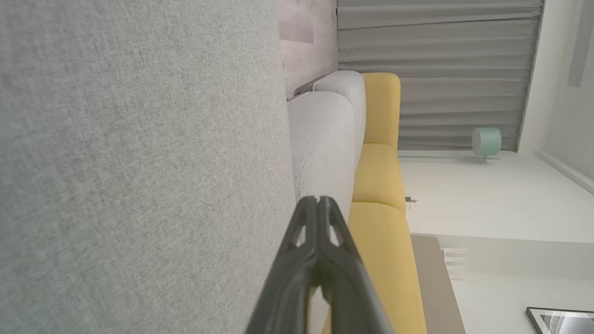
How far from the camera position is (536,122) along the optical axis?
2960 millimetres

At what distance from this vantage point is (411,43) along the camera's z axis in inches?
123.74

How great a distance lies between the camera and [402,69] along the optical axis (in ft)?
10.663

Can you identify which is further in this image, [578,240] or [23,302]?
[578,240]

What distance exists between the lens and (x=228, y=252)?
0.221 meters

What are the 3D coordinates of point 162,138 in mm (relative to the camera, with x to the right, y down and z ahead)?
(-67, -14, 159)

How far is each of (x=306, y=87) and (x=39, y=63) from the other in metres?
1.887

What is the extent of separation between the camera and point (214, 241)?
205 mm

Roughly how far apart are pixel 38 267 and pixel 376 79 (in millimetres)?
2782

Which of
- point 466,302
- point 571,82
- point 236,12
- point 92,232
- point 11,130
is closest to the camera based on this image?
point 11,130

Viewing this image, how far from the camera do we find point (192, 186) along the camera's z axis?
0.182 meters

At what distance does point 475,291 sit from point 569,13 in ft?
8.664

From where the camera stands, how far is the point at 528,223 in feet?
6.405

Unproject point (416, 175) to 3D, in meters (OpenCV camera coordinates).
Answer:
(1.101, 0.083, 2.815)

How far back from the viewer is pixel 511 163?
299.1 centimetres

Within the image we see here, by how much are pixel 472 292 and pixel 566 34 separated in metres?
2.566

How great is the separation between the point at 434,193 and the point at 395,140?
0.571 metres

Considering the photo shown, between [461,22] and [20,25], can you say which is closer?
[20,25]

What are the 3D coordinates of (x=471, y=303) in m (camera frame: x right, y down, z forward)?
(0.974, 0.763, 1.641)

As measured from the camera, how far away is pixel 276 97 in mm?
336

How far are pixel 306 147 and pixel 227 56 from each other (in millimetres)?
529

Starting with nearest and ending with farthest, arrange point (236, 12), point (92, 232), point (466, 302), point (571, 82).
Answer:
point (92, 232), point (236, 12), point (466, 302), point (571, 82)

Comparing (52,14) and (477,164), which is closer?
(52,14)
